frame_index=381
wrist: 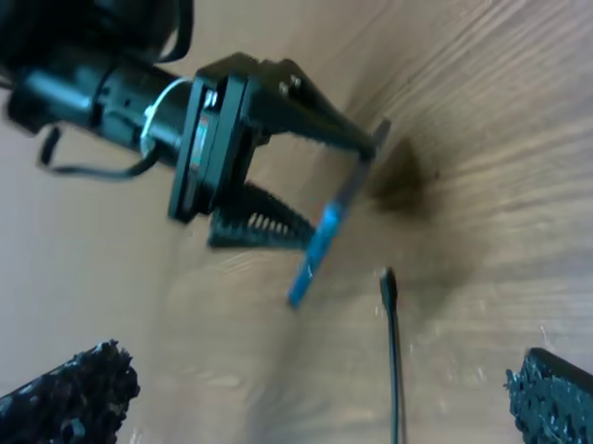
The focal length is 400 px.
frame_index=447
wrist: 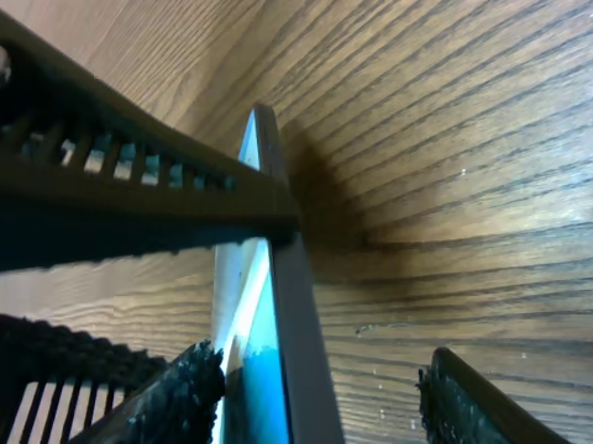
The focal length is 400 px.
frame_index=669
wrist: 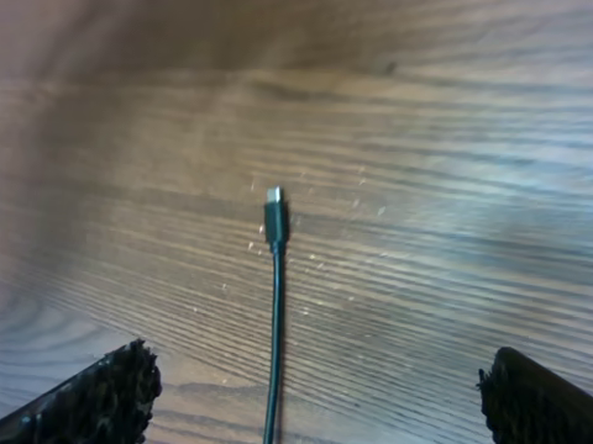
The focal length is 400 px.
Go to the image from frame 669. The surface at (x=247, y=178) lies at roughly 0.218 m from the camera.
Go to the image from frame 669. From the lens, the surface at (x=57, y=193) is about 0.296 m away.
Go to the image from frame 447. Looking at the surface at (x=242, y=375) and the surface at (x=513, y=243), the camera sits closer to the surface at (x=242, y=375).
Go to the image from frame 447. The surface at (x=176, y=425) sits 0.072 m from the camera.
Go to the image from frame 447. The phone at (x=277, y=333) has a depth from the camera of 0.069 m.
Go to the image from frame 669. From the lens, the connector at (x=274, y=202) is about 0.202 m away.
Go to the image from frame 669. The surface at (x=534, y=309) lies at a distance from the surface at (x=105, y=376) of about 0.148 m.
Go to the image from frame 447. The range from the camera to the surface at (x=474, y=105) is 0.119 m.
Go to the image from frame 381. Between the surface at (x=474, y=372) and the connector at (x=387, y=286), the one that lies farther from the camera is the connector at (x=387, y=286).
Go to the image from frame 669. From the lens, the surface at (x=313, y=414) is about 0.192 m away.
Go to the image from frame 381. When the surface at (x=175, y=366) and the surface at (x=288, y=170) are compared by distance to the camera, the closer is the surface at (x=288, y=170).
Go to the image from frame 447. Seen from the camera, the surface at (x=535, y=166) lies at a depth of 0.107 m.
